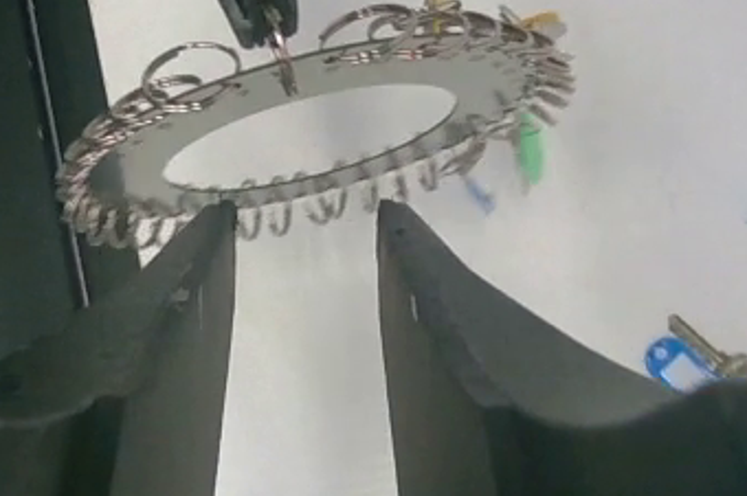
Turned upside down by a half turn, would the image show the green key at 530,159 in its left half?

yes

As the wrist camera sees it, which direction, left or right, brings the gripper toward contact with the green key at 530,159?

right

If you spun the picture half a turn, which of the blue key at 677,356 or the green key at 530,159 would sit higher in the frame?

the blue key

